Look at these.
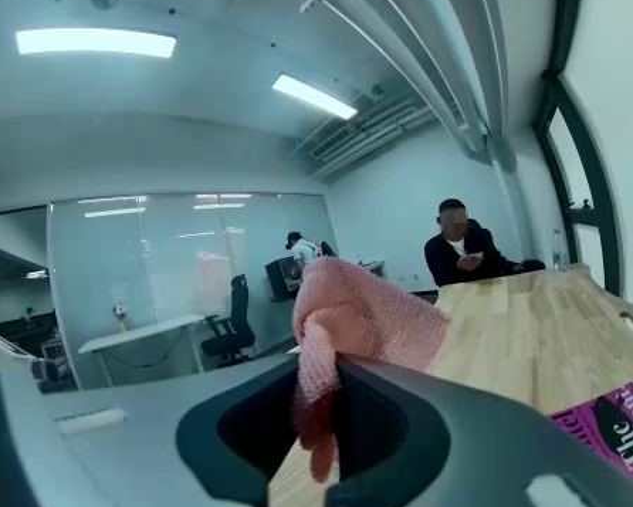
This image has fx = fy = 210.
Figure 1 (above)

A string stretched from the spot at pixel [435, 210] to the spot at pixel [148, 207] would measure 3.97 m.
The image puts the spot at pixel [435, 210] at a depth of 2.97 m.
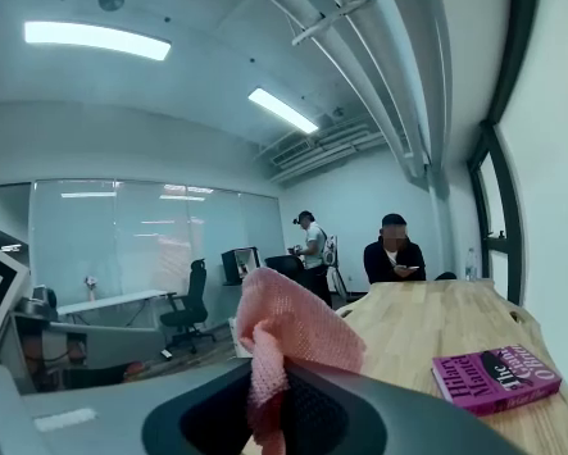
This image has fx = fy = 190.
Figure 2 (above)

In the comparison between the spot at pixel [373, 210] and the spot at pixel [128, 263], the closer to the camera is the spot at pixel [128, 263].
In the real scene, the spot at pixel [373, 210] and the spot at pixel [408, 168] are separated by 1.02 m, point to point.
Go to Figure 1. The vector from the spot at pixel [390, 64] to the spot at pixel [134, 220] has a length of 3.72 m.
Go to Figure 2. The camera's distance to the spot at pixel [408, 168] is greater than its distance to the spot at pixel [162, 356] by 0.78 m.
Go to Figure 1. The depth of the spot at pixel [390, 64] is 2.07 m.
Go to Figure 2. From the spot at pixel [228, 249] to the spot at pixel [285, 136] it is 2.19 m.
